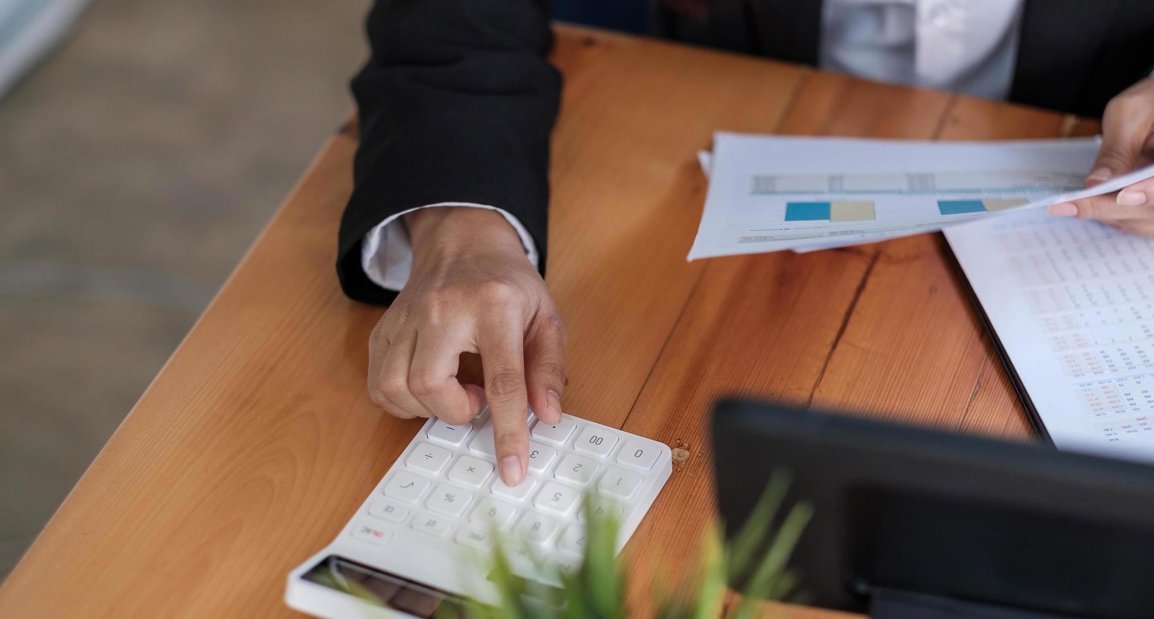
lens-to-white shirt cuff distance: 84 cm.
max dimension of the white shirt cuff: 10 cm.
